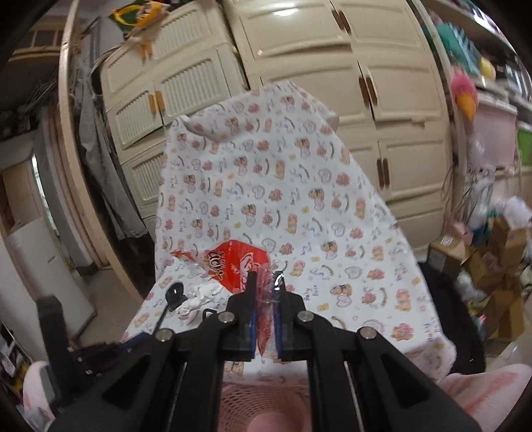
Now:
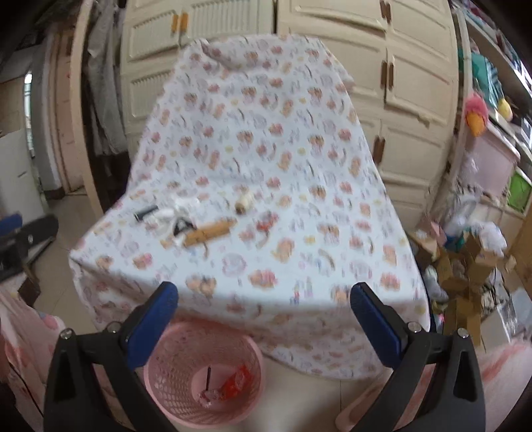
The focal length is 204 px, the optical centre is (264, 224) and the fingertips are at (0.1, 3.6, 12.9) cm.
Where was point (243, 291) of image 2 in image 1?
[267, 368]
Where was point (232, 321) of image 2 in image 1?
[266, 385]
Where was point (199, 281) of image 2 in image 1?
[230, 365]
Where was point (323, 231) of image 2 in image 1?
[336, 293]
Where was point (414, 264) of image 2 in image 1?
[429, 303]
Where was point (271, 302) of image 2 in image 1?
[291, 374]
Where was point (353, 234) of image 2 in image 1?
[365, 289]
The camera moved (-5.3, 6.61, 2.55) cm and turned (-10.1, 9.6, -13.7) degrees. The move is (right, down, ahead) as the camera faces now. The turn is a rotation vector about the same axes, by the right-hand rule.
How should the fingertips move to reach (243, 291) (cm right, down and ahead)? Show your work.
In image 1: (267, 368)
Lens distortion: too large to triangulate
Estimated depth ≈ 21.8 cm
Right of the camera ≈ -2.3 cm
Down from the camera ≈ 7.4 cm
Offset = (right, down, depth) − fingertips = (-2.3, 7.4, 21.8) − (0.1, 3.6, 12.9) = (-2.4, 3.8, 8.9) cm
Would the fingertips close on that exact spot? no
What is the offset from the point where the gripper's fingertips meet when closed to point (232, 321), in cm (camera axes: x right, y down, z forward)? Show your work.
In image 1: (266, 385)
Lens distortion: too large to triangulate
Estimated depth ≈ 25.4 cm
Right of the camera ≈ -4.3 cm
Down from the camera ≈ 13.2 cm
Offset = (right, down, depth) − fingertips = (-4.3, 13.2, 25.4) − (0.1, 3.6, 12.9) = (-4.4, 9.6, 12.5) cm
Would the fingertips close on that exact spot? no
